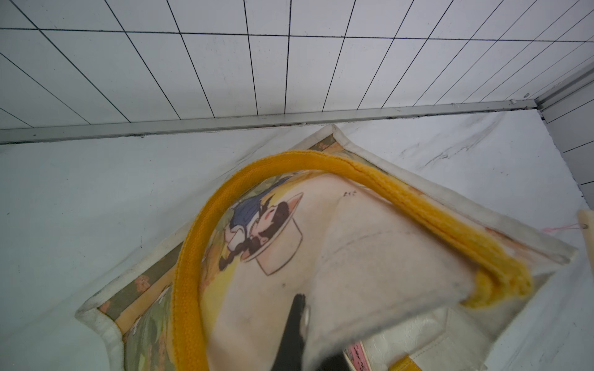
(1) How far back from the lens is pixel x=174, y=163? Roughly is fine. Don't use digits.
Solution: thirteen inches
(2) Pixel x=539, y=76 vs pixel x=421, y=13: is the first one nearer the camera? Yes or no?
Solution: no
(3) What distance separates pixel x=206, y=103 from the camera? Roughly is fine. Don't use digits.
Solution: fourteen inches
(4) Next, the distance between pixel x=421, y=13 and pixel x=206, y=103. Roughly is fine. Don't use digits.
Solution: thirteen inches
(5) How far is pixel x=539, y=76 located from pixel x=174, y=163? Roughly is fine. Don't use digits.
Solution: twenty-nine inches
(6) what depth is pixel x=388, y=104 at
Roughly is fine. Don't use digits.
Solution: seventeen inches
